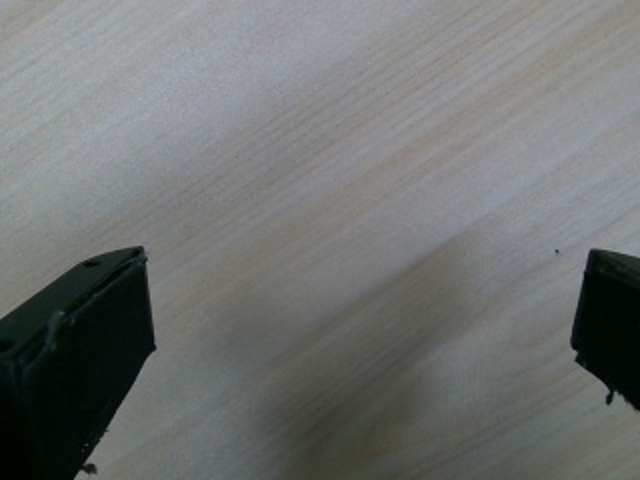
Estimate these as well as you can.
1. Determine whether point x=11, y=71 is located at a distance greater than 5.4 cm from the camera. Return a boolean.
true
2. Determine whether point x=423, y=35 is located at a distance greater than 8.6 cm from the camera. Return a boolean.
true
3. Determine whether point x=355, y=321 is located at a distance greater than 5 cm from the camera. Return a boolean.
true
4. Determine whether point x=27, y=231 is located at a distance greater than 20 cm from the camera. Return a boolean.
false
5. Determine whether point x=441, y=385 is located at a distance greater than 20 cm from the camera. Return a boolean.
false
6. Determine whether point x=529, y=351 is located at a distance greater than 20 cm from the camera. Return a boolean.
false
